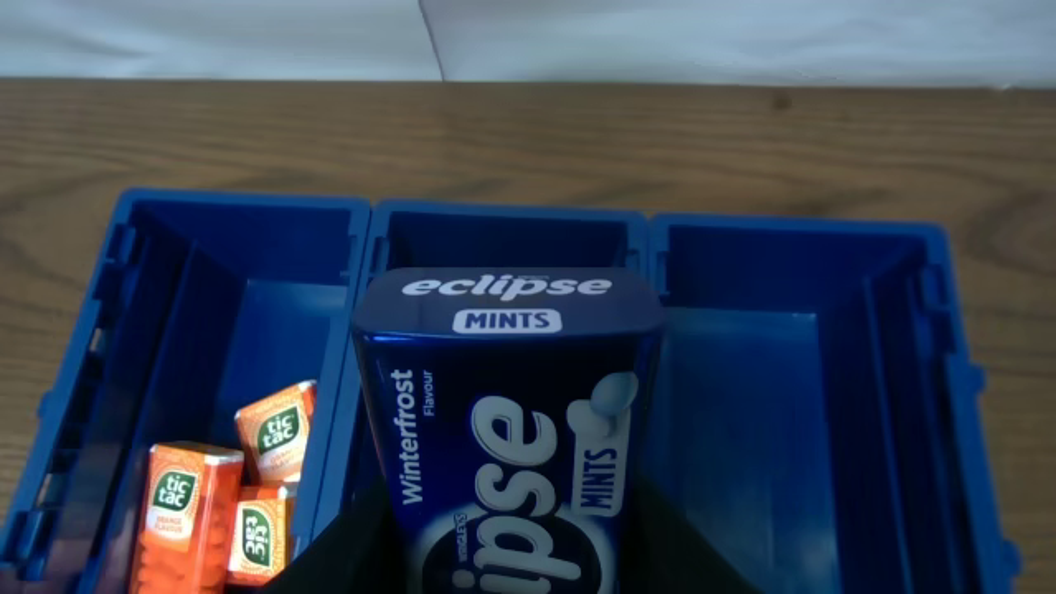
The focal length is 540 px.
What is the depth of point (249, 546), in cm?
20.7
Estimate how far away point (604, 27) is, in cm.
27.6
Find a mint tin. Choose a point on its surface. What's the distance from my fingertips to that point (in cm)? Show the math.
Where the fingertips would meet: at (526, 468), depth: about 9.9 cm
Mint tin: at (502, 431), depth: about 6.3 cm
Forward = object depth - fingertip depth = 6.3 - 9.9 = -3.6 cm
Right of the fingertips: about -0.3 cm
Down from the fingertips: about -1.5 cm
Total distance = sqrt(forward^2 + right^2 + down^2) = sqrt((-3.6)^2 + (-0.3)^2 + (-1.5)^2) = 3.9 cm
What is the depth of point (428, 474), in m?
0.065
